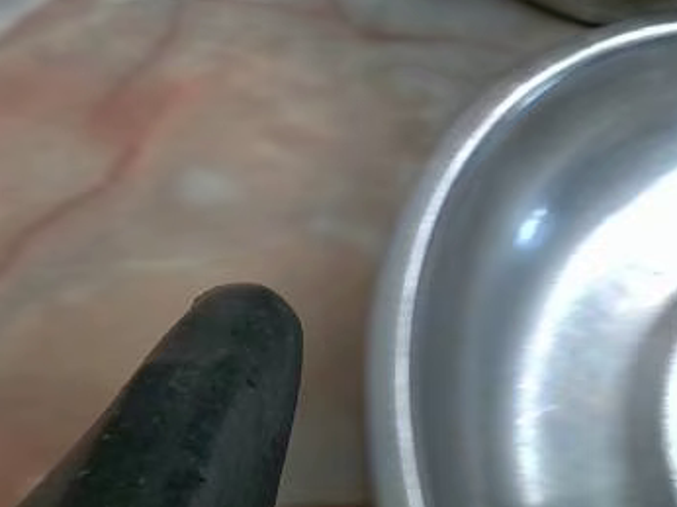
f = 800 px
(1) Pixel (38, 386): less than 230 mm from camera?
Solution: yep
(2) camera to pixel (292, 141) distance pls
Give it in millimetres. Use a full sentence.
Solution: Looking through the camera, pixel (292, 141) is about 185 mm away.
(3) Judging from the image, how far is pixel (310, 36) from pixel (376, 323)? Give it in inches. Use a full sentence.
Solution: The distance from pixel (310, 36) to pixel (376, 323) is 4.3 in.
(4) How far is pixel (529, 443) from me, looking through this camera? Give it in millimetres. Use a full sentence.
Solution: From the viewpoint of this photo, pixel (529, 443) is 128 mm away.
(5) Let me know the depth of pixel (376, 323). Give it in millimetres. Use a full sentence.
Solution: From where the picture was taken, pixel (376, 323) is about 122 mm away.
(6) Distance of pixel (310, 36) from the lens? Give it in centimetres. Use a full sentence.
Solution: Pixel (310, 36) appears at a camera distance of 20.9 cm.
